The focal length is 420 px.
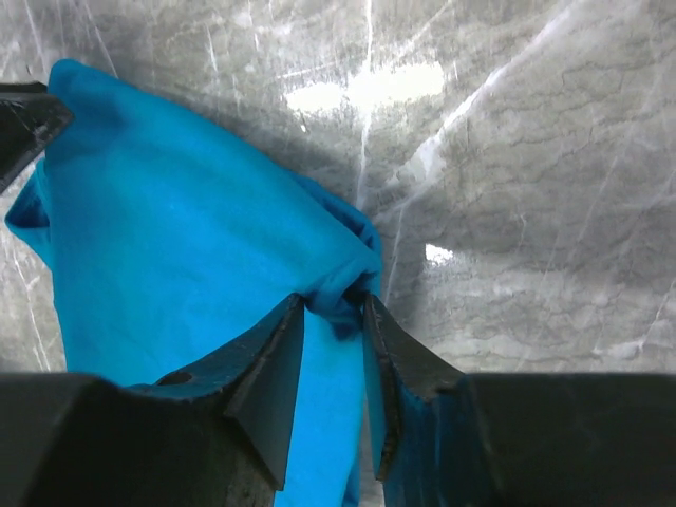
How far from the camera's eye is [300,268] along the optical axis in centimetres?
15.6

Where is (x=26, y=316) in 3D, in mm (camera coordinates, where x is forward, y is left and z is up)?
(356, 277, -56)

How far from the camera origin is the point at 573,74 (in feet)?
0.430

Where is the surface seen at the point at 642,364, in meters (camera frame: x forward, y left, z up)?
(0.155, -0.112, -0.043)

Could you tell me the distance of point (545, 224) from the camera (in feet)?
0.496

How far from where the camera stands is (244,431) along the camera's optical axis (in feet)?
0.221

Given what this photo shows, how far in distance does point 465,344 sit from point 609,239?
0.238 ft

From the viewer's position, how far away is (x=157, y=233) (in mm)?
197

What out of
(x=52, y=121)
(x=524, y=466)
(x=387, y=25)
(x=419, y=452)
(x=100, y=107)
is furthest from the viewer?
(x=100, y=107)

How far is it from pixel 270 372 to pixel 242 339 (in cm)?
1.4

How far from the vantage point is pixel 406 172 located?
166 mm

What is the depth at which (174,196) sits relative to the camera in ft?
0.585

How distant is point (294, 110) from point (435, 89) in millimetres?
61

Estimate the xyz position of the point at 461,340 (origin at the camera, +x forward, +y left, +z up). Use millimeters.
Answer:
(184, -51, -40)

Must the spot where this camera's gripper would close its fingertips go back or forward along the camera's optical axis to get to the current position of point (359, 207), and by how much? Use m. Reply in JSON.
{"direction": "forward", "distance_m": 0.032}

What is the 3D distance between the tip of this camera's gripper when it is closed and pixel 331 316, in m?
0.012

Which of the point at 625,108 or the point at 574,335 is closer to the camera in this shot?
the point at 625,108

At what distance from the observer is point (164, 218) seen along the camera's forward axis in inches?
7.40

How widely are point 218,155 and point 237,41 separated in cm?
5.0

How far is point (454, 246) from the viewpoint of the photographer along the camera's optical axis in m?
0.169

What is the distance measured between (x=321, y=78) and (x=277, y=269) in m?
0.078

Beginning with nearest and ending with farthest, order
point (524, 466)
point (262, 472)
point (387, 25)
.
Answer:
point (524, 466) < point (262, 472) < point (387, 25)

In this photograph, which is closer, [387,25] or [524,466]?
[524,466]

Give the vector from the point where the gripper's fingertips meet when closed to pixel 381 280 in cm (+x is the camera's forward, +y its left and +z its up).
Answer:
(4.1, -2.1, 0.5)

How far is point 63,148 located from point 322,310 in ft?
0.539

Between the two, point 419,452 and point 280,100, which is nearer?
point 419,452

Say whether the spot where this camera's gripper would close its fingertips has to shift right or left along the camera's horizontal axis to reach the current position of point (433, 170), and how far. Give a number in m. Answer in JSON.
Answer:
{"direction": "right", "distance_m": 0.039}
